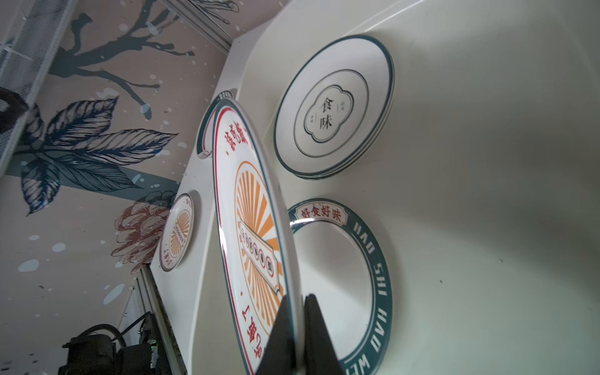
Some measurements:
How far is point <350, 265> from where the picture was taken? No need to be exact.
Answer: Maybe 21 centimetres.
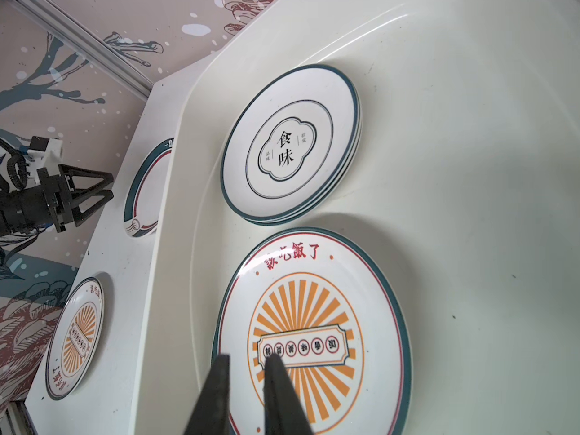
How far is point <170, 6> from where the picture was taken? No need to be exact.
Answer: Maybe 52 centimetres.
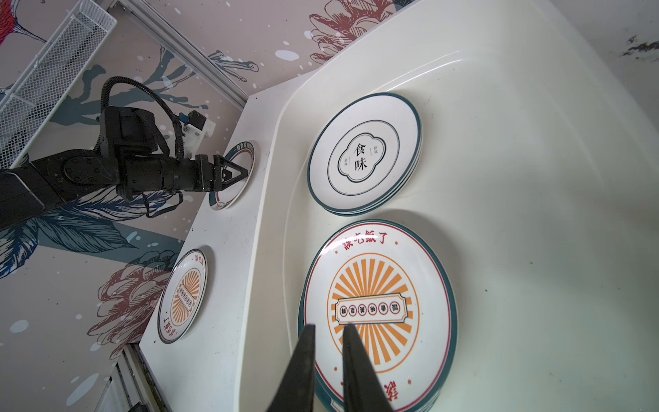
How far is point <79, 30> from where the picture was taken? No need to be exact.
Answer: Maybe 48 centimetres.
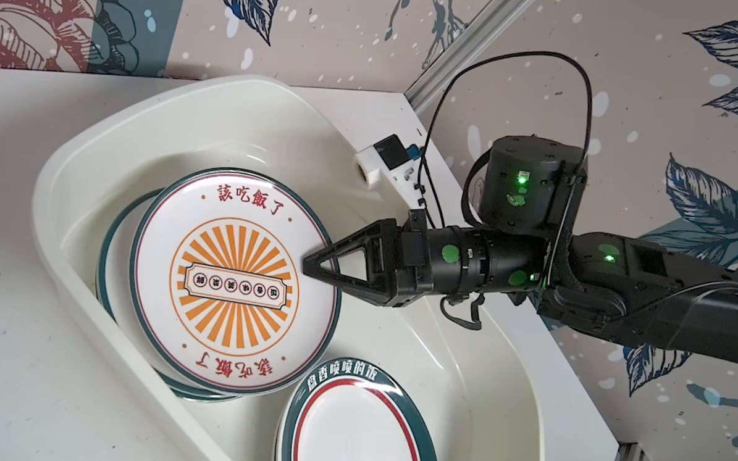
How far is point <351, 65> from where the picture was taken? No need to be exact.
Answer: Maybe 71 centimetres.
